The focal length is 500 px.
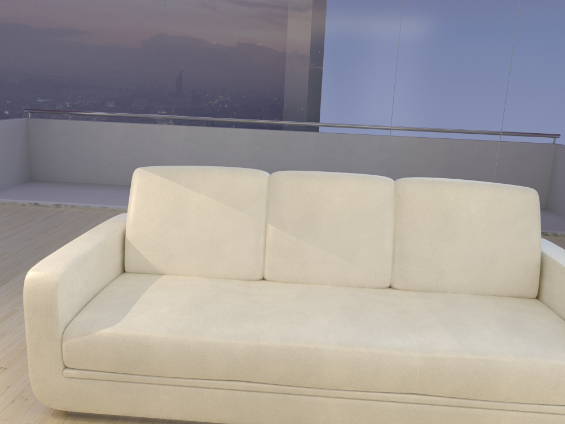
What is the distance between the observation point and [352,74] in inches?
180

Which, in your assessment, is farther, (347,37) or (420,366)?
(347,37)

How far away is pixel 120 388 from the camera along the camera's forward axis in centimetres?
181

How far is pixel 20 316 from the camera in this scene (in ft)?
8.72

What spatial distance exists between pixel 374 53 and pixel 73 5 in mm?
6003

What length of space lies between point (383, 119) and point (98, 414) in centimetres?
357

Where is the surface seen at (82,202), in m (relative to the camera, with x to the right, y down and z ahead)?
(-2.02, -0.10, 5.10)

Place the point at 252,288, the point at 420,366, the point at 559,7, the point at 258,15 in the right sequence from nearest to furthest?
the point at 420,366
the point at 252,288
the point at 559,7
the point at 258,15

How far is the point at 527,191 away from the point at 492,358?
0.89 metres

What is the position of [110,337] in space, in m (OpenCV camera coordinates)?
(-0.60, 0.44, 1.77)

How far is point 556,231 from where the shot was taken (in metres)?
4.77

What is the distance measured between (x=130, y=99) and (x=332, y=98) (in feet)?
18.5

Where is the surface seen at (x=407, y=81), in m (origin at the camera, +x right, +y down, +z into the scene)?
(1.12, -1.17, 4.55)

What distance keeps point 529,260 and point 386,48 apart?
2841mm

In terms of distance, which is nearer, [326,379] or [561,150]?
[326,379]

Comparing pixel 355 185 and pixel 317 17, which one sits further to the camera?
pixel 317 17

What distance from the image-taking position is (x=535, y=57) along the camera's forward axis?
443cm

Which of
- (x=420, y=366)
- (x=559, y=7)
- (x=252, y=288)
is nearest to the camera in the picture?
(x=420, y=366)

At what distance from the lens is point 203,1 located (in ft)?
31.4

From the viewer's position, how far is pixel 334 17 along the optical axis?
14.6 ft

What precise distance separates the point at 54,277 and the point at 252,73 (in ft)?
30.6

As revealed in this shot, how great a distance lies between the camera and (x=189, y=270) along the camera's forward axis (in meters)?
2.27

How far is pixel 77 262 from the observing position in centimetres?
188
